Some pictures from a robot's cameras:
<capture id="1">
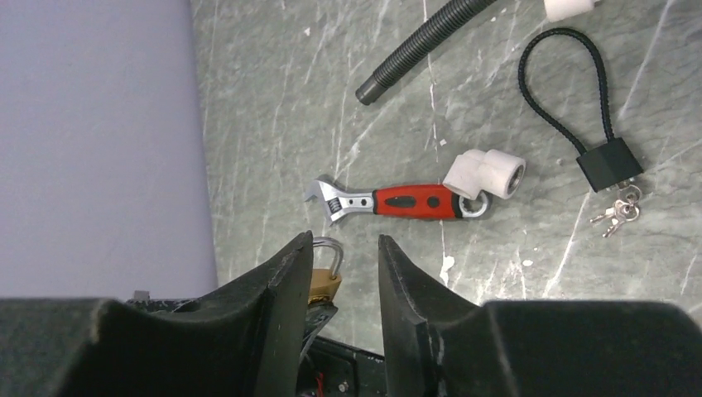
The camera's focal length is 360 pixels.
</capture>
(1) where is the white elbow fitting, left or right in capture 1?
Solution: Right
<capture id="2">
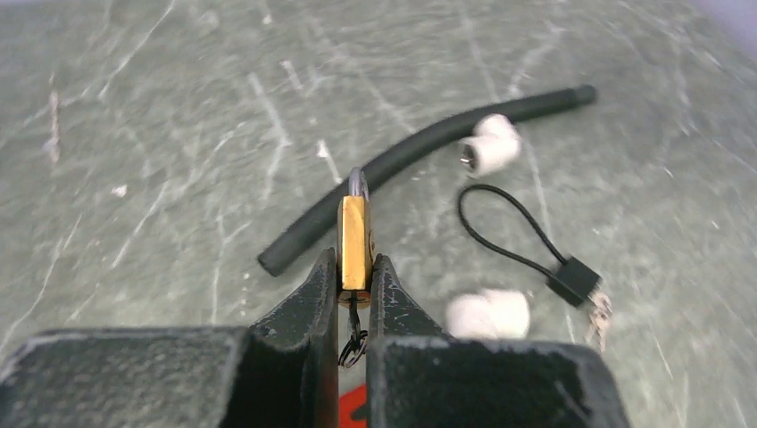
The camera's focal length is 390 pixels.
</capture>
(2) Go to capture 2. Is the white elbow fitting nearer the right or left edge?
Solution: Right
